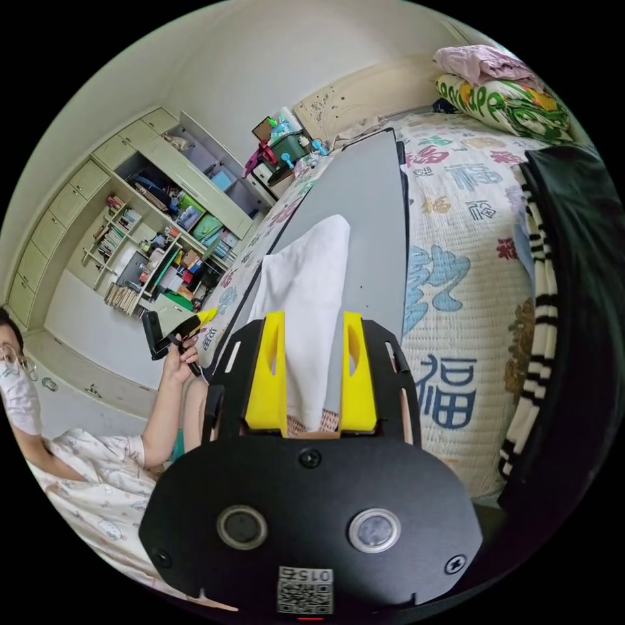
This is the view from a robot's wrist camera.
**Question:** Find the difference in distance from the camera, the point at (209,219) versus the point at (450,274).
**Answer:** 2.432 m

